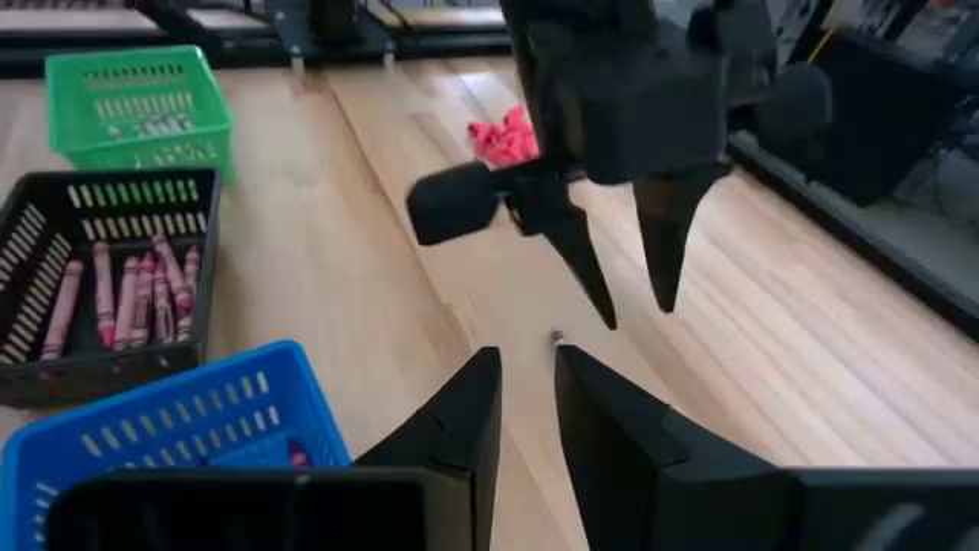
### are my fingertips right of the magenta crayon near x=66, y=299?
Yes.

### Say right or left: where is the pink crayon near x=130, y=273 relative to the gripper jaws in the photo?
Left.

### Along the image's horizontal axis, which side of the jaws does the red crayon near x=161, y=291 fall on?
Left.

